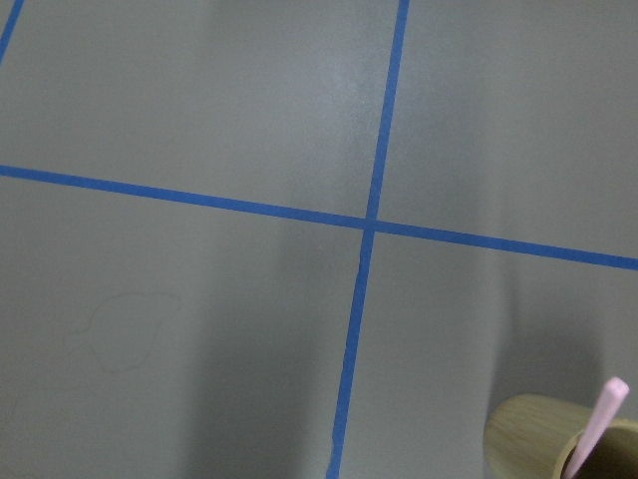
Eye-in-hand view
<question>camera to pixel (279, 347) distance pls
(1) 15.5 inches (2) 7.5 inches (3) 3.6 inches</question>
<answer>1</answer>
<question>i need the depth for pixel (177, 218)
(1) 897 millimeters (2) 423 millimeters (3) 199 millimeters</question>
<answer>2</answer>
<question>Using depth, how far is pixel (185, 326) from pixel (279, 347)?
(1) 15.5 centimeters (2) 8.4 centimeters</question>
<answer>2</answer>
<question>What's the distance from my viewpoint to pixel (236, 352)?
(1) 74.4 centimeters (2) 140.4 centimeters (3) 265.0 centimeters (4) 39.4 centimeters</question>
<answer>4</answer>
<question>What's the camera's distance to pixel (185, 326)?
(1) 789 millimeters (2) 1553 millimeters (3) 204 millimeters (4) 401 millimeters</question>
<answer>4</answer>
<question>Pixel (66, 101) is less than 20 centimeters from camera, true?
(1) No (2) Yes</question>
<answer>1</answer>
